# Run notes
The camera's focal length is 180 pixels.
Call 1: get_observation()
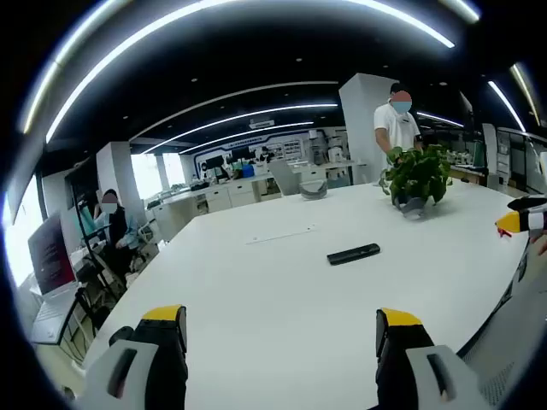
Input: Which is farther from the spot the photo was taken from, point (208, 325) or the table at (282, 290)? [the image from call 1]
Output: table at (282, 290)
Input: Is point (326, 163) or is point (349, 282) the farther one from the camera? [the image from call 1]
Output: point (326, 163)
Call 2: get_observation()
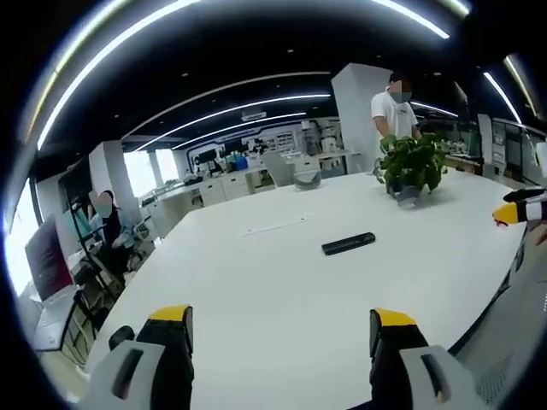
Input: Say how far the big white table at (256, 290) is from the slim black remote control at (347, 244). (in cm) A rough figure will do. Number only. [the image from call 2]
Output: 26
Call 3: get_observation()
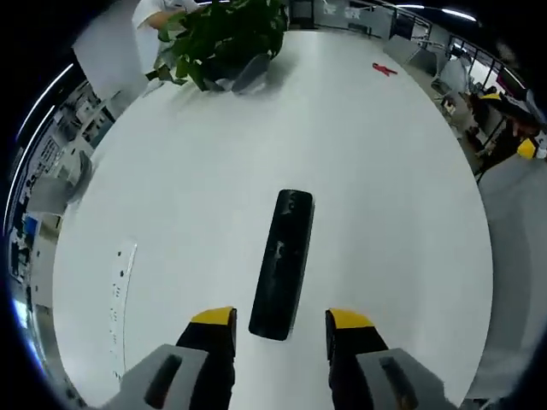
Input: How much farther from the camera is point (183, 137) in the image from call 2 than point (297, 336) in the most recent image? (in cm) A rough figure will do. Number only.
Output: 466
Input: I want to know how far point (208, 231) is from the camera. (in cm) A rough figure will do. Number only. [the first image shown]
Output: 86
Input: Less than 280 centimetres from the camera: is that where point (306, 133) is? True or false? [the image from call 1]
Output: False
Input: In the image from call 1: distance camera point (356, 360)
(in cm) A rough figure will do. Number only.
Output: 19
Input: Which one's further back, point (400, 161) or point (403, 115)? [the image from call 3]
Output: point (403, 115)
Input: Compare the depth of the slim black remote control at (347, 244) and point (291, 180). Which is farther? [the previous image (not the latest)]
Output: point (291, 180)
